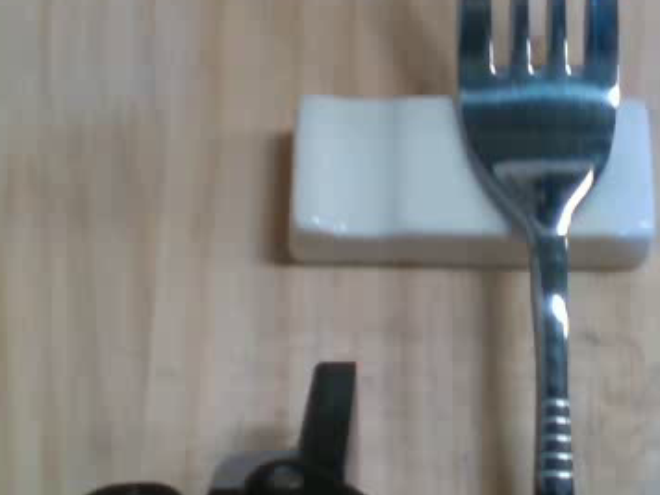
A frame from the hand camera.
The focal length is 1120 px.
Say how far the fork located at (x=545, y=121) is from the surface at (x=349, y=145). I need it in centimeters.
roughly 3.9 centimeters
For this image, determine the depth of the fork located at (x=545, y=121). I need it in centimeters.
roughly 21.8 centimeters
More than 9 centimeters between the camera and the surface at (x=562, y=275)? Reply YES or NO.
YES
So how far away from us is the surface at (x=349, y=145) in this picture? I need it in centimeters.
roughly 22.5 centimeters
Depth estimate for the surface at (x=143, y=419), please. I need it in centimeters.
roughly 22.5 centimeters
camera to the surface at (x=540, y=110) distance pls
I need it in centimeters.
roughly 21.9 centimeters
Any idea how far the surface at (x=143, y=419) is from the surface at (x=540, y=110)? I need it in centimeters.
roughly 9.9 centimeters
What's the camera depth reading for the surface at (x=484, y=360)? I need it in centimeters.
roughly 22.6 centimeters
